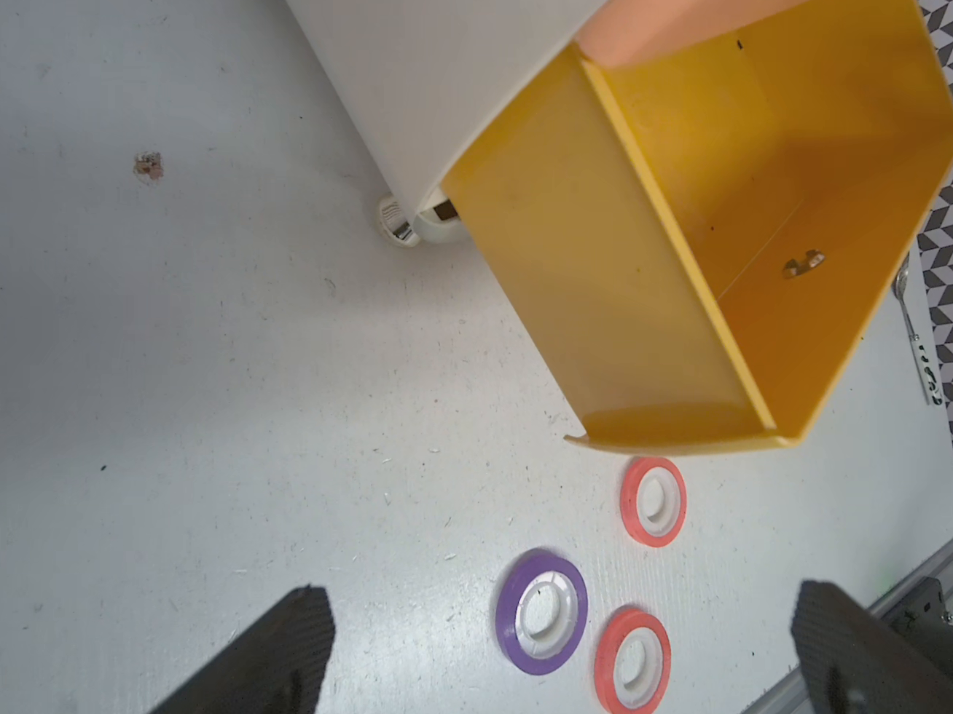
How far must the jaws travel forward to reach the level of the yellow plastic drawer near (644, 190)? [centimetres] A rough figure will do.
4 cm
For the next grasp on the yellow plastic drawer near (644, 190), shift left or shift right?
Right
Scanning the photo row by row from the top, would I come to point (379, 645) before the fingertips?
No
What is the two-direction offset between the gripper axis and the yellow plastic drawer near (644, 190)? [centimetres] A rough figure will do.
2 cm to the right and 6 cm up
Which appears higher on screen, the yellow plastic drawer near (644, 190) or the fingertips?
The yellow plastic drawer near (644, 190)
